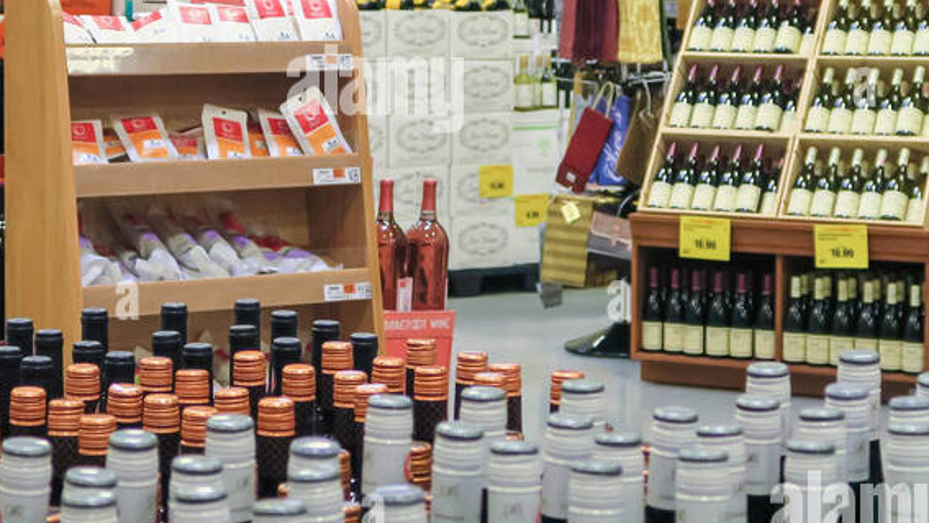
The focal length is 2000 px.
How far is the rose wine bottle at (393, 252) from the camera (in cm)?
595.7
